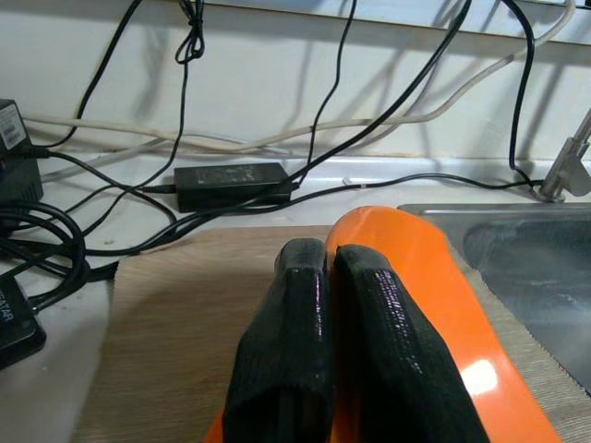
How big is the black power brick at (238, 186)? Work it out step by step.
True size ≈ 13.2 cm
Opposite edges: (176, 190), (292, 183)
Size in pixels = √((292 - 176)² + (190 - 183)²) = 116 px
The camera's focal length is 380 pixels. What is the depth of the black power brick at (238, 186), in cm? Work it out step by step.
Depth = focal length · true size / size in pixels = 380 · 13.2 / 116 = 43.2 cm
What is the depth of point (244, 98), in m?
0.432
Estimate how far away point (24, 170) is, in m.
0.366
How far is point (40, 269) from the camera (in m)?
0.304
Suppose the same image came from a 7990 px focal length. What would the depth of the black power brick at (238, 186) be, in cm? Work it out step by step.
Depth = focal length · true size / size in pixels = 7990 · 13.2 / 116 = 909.2 cm
